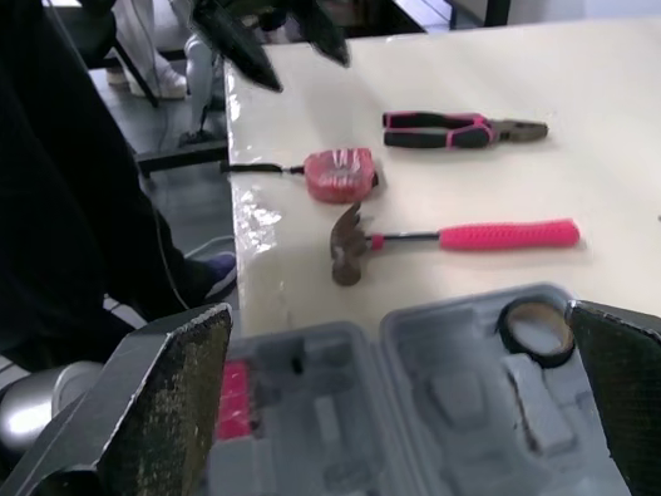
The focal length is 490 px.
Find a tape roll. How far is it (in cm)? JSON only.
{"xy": [534, 329], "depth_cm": 28.7}
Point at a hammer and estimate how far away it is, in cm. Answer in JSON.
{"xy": [350, 244], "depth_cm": 34.6}
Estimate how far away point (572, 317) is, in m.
0.098
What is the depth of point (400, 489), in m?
0.222
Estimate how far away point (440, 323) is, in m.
0.290
